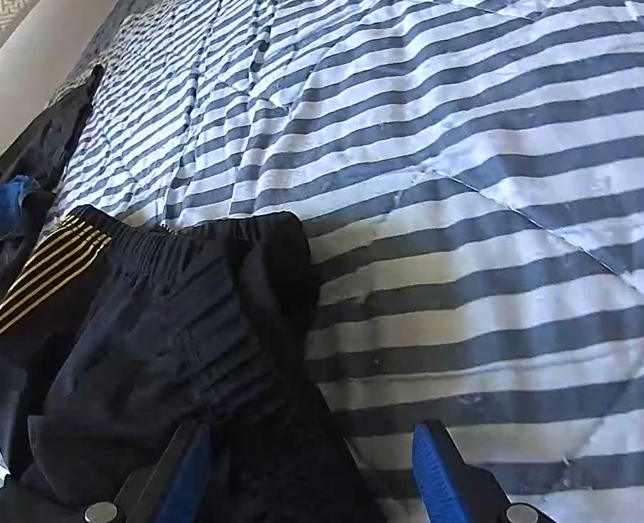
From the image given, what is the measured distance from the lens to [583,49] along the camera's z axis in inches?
5.98

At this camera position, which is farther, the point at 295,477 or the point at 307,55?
the point at 307,55

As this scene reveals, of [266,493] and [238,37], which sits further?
[238,37]

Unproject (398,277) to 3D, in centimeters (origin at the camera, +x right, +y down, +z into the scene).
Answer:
(2.8, 0.6, 16.2)

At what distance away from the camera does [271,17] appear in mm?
317

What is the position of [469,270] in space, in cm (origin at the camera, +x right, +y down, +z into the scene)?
(5.1, 0.2, 14.7)

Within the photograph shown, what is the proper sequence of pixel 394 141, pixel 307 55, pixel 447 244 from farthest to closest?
pixel 307 55, pixel 394 141, pixel 447 244

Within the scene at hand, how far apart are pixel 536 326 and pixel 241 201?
16.3cm

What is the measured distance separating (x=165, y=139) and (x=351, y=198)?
208mm

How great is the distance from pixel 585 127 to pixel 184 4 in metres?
0.527

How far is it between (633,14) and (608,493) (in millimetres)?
198

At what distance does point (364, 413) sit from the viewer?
14.7 cm

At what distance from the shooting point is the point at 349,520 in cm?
12.4

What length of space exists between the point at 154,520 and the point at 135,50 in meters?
0.626

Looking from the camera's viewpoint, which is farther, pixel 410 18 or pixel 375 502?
pixel 410 18

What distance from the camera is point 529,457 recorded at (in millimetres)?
110

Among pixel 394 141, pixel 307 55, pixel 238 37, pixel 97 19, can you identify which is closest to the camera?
pixel 394 141

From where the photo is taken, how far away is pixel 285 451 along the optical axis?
13.4 centimetres

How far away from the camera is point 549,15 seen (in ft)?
0.552

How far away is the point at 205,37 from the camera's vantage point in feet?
1.263

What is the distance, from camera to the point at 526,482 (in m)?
0.107

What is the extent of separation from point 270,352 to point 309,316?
0.108ft

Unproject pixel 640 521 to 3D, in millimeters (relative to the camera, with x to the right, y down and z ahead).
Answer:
(90, 68, 83)
